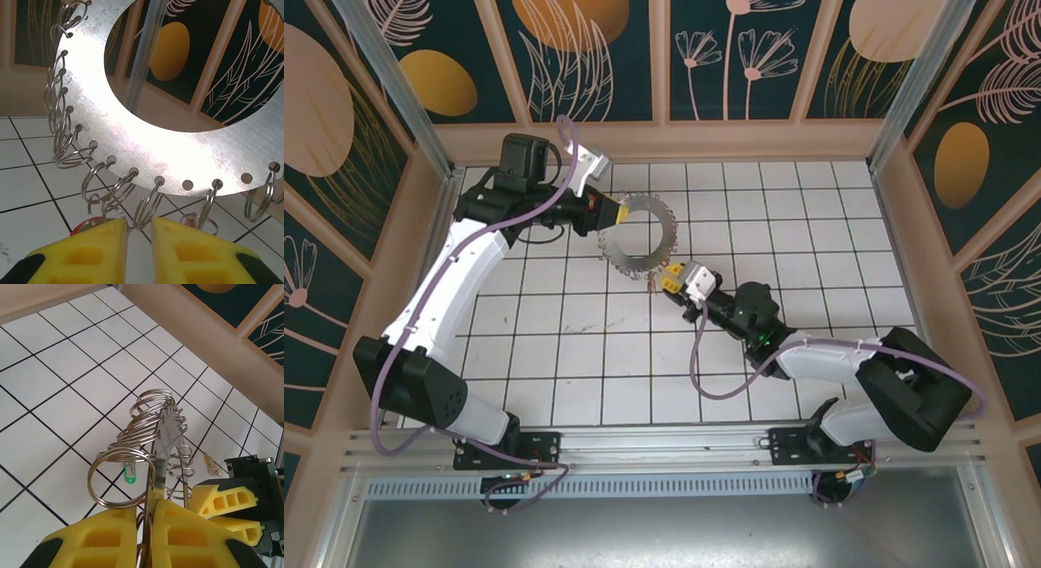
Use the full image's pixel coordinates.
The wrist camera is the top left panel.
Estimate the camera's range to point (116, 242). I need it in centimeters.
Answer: 7.0 cm.
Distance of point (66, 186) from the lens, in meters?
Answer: Somewhere near 0.406 m.
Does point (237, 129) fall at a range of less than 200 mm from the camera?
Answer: yes
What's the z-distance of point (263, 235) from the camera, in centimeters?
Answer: About 44.0 cm from the camera.
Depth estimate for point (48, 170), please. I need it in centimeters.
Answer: Point (48, 170) sits about 42.8 cm away.
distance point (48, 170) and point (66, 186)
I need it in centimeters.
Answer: Close to 5.1 cm.
